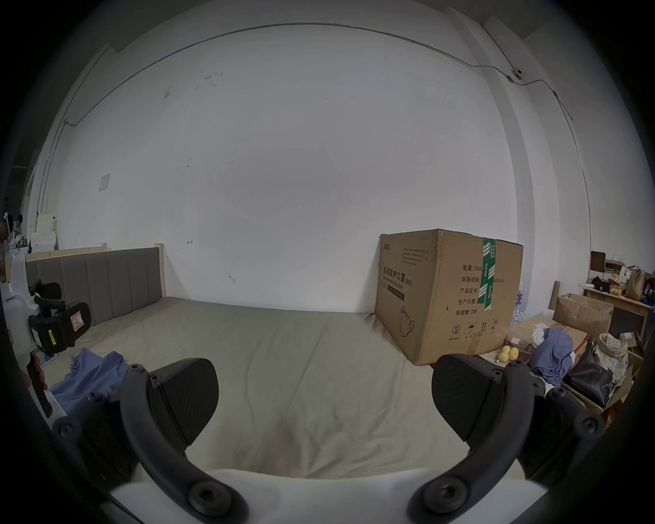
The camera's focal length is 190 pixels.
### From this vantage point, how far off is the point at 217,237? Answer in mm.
Approximately 1106 mm.

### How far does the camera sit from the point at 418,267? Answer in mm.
About 686 mm from the camera.

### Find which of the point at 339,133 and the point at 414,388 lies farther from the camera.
The point at 339,133.

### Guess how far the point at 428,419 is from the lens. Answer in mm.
About 344 mm from the camera.

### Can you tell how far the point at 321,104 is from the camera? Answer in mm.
The camera is 1053 mm from the point at 321,104.

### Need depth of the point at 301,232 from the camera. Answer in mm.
It's roughly 1140 mm from the lens.

